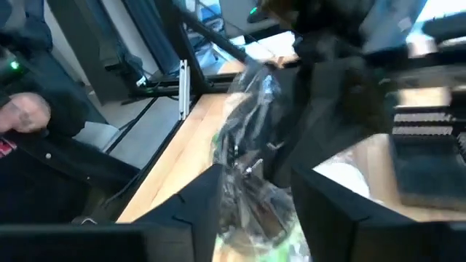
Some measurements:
- tcp to the packet @ column 252, row 145 along the approach axis, how far
I need it in inches. Reply in plain English.
- 1.5 inches in the pointing direction.
